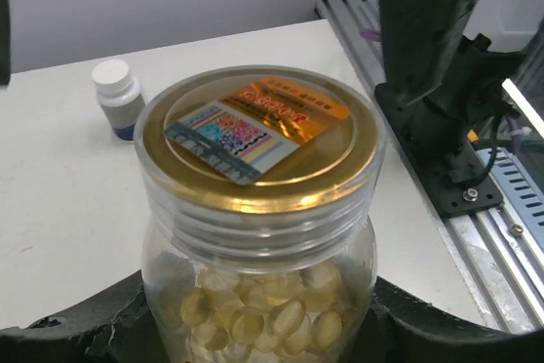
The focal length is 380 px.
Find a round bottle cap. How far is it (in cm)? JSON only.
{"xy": [110, 75], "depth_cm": 39.5}
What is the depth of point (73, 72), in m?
0.531
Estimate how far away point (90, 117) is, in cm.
48.3
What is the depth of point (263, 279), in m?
0.065
